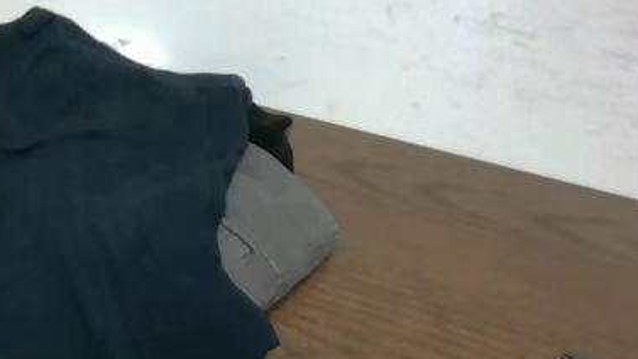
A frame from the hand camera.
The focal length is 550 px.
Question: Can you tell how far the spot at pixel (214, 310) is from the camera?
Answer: 249 millimetres

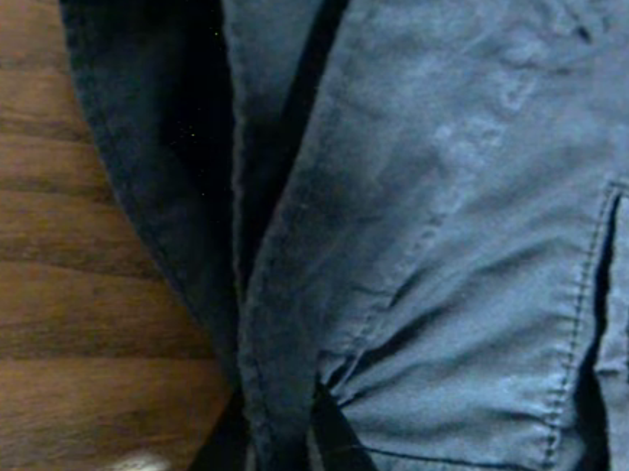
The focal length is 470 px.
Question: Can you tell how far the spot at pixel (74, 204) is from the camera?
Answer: 81 millimetres

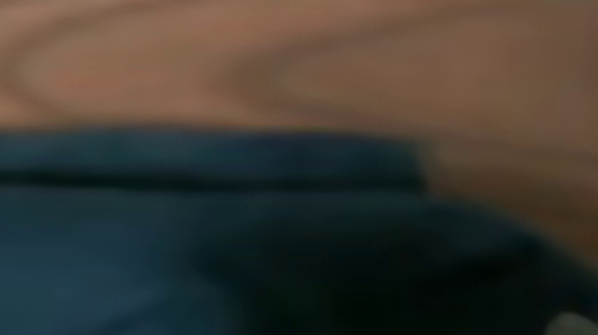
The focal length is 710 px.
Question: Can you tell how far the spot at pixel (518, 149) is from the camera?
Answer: 244 millimetres

